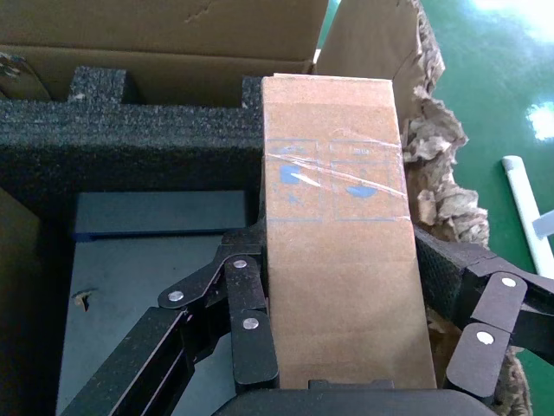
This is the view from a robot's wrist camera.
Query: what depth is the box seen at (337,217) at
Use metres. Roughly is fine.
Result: The camera is 0.13 m from the box seen at (337,217).
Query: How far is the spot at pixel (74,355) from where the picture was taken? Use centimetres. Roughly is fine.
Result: The spot at pixel (74,355) sits about 33 cm away.
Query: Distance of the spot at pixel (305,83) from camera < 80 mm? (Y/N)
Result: N
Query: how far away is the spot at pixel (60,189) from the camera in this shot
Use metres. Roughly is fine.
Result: 0.35 m.
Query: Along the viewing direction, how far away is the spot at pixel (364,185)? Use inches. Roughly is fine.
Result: Close to 5 in.
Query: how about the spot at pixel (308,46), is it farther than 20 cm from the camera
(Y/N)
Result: Y
